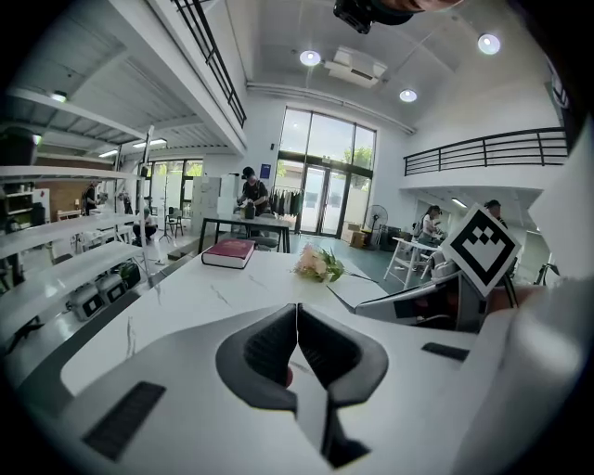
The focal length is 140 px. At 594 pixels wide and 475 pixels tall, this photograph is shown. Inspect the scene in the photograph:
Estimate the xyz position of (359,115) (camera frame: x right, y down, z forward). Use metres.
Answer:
(2.404, -4.421, 4.055)

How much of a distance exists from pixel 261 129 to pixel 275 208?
2713 millimetres

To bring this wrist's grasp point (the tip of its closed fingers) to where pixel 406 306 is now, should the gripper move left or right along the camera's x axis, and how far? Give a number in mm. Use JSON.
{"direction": "right", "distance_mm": 105}

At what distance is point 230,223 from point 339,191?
440.8cm

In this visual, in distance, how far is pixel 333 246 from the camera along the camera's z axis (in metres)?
4.201

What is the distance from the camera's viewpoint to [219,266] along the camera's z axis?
47.3cm

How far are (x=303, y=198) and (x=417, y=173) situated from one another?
4358 mm

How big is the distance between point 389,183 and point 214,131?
5.773m

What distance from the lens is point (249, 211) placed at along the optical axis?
1.807m

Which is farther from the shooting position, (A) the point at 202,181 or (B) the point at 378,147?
(B) the point at 378,147

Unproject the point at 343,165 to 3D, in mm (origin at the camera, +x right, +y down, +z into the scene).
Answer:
(1773, -2491, 4681)

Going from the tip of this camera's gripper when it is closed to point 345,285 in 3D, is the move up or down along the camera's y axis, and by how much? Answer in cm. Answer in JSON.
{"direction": "down", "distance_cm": 12.6}

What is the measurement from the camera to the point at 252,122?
12.672 ft

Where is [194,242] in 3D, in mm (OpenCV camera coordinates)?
(-2569, 220, 3164)

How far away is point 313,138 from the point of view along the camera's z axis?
14.444 feet

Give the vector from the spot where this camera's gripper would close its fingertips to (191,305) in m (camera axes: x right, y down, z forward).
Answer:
(-0.249, 0.115, 0.156)

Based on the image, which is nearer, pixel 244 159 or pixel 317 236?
pixel 244 159

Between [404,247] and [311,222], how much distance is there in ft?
10.699

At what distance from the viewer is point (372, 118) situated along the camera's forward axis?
4099 millimetres

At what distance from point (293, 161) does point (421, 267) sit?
487.9 centimetres

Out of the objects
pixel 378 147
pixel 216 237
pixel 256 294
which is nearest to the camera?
pixel 256 294

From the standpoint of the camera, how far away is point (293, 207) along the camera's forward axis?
434.7 centimetres

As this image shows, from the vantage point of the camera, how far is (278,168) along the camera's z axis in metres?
4.496

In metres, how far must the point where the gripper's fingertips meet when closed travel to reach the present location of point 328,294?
0.329

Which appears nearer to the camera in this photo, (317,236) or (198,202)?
(198,202)

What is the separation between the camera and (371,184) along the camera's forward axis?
4.826 meters

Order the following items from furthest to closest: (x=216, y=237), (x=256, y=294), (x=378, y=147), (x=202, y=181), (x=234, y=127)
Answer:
(x=378, y=147) > (x=202, y=181) > (x=234, y=127) > (x=216, y=237) > (x=256, y=294)
